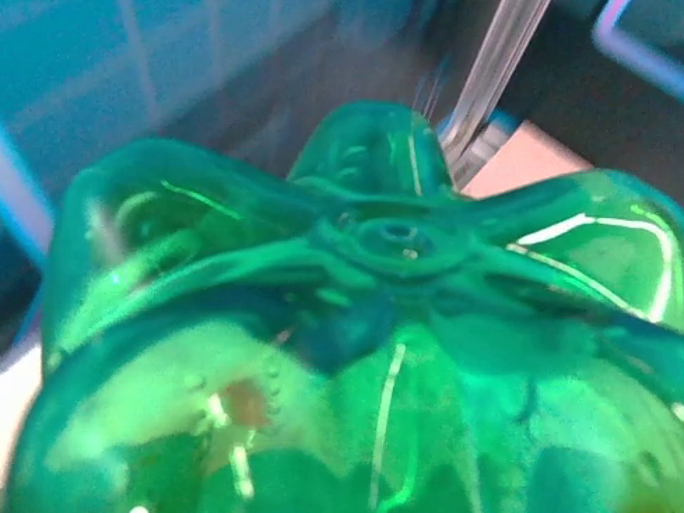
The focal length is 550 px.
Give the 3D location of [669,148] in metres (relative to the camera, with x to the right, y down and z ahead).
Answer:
(0.352, -0.116, 0.577)

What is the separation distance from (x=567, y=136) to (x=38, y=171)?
23.60 inches

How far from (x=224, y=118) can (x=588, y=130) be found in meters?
0.495

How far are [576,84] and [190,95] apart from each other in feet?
1.628

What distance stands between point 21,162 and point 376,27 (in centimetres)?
24.2

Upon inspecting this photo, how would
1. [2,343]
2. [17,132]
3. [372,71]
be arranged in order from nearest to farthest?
1. [17,132]
2. [2,343]
3. [372,71]

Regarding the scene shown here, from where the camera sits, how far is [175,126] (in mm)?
253

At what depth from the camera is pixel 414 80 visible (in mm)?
489

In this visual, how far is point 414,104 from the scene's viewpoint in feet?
1.753

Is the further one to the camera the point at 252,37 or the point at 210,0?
the point at 252,37

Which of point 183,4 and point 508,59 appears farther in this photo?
point 508,59

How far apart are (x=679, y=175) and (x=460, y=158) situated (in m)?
0.238

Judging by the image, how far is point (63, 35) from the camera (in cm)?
17.6

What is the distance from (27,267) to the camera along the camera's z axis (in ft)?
0.765

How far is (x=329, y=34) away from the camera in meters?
0.313

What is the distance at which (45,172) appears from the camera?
208 millimetres

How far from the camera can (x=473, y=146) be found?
2.179 feet

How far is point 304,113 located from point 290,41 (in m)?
0.071

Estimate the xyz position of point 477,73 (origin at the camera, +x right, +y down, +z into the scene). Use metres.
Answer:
(0.156, -0.211, 0.624)

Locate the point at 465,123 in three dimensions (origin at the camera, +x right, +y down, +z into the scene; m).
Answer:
(0.155, -0.167, 0.683)

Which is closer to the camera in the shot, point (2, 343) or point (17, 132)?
point (17, 132)

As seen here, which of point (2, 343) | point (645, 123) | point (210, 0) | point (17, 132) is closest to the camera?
point (17, 132)

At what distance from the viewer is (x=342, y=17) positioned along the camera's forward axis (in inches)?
12.27
